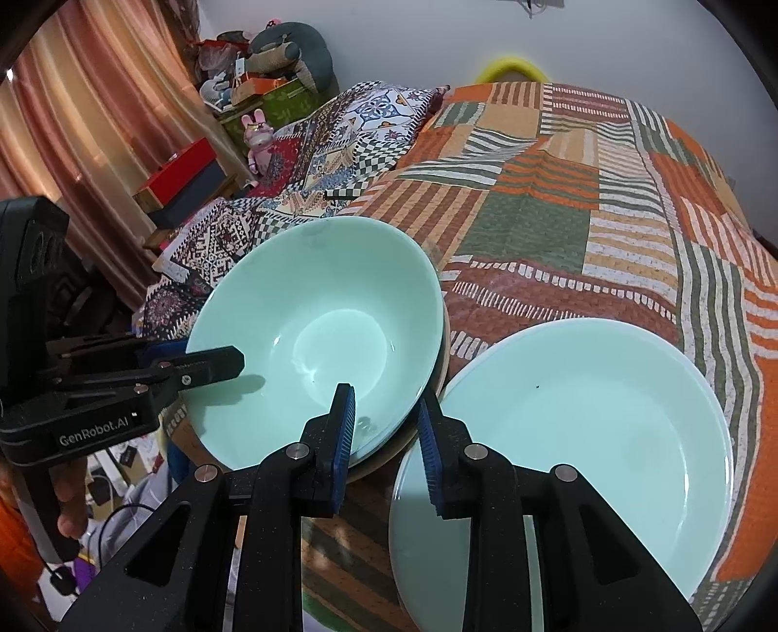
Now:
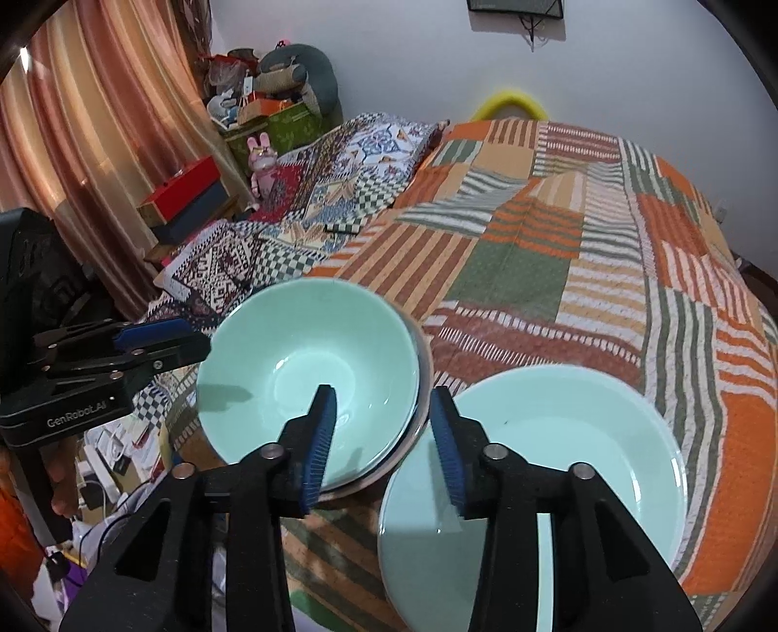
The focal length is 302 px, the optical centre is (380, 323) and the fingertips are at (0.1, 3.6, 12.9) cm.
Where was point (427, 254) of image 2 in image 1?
[434, 209]
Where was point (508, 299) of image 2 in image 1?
[527, 251]
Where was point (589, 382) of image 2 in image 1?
[627, 337]
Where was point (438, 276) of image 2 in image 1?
[448, 230]
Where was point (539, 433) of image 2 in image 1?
[575, 398]
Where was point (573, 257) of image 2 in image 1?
[592, 208]
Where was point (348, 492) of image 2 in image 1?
[354, 478]
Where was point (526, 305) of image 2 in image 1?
[548, 256]
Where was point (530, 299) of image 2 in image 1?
[552, 250]
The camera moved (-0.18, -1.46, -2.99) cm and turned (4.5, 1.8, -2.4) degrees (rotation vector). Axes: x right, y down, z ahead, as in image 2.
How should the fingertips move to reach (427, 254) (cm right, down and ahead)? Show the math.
Same point in image 1: (434, 209)
Lens distortion: too large to triangulate
Depth by eye ≈ 32.5 cm
Right of the camera ≈ 5.2 cm
Down from the camera ≈ -7.6 cm
From the fingertips = (right, down, depth) − fingertips = (5.2, -7.6, 32.5) − (0.1, 3.6, 12.9) = (5.1, -11.2, 19.6) cm
Between the fingers? no
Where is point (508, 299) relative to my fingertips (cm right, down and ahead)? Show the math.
Same point in image 1: (527, 251)
Lens distortion: too large to triangulate
Depth by eye ≈ 25.0 cm
Right of the camera ≈ 11.4 cm
Down from the camera ≈ -2.1 cm
From the fingertips = (right, down, depth) − fingertips = (11.4, -2.1, 25.0) − (0.1, 3.6, 12.9) = (11.3, -5.7, 12.1) cm
Between the fingers? no
